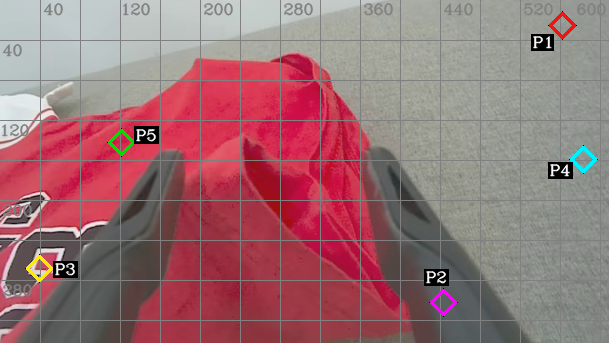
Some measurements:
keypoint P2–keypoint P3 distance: 25.1 centimeters.
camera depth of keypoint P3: 25.1 centimeters.
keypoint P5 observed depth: 30.7 centimeters.
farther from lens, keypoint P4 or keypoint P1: Keypoint P1.
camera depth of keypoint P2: 7.2 centimeters.
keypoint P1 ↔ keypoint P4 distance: 14.3 centimeters.
